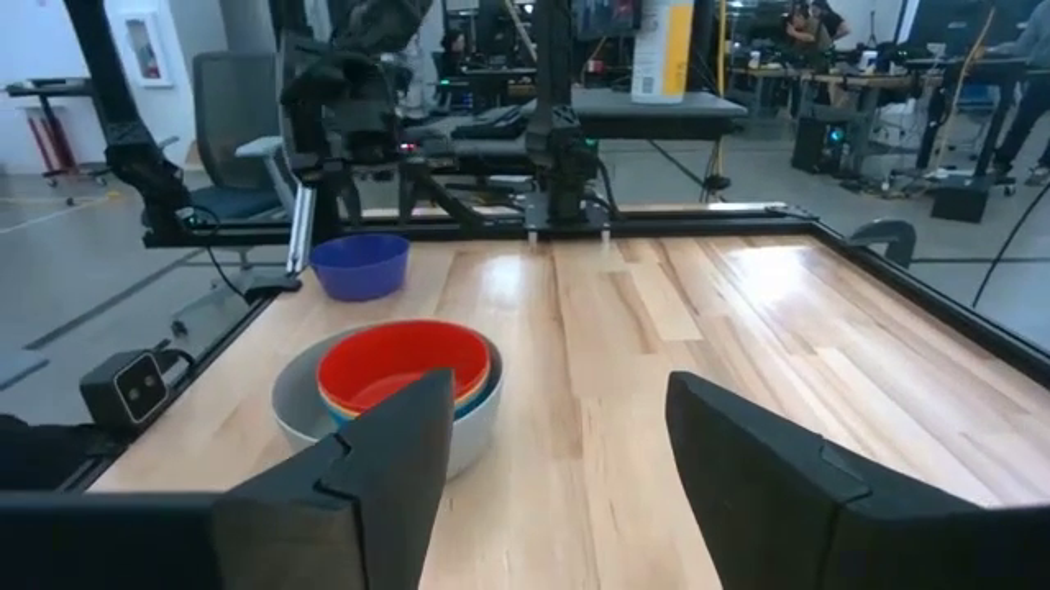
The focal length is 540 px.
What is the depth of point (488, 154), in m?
1.18
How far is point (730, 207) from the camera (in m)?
0.88
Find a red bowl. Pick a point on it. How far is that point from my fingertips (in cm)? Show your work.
Where the fingertips would meet: pixel (571, 390), depth ≈ 10.9 cm
Red bowl: pixel (384, 354), depth ≈ 41.8 cm
Forward = object depth − fingertip depth = 41.8 − 10.9 = 30.9 cm
Right of the fingertips ≈ -11.6 cm
Down from the fingertips ≈ 2.5 cm
Distance = √(forward² + right² + down²) = √(30.9² + (-11.6)² + 2.5²) = 33.1 cm
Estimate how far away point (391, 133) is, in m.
0.60
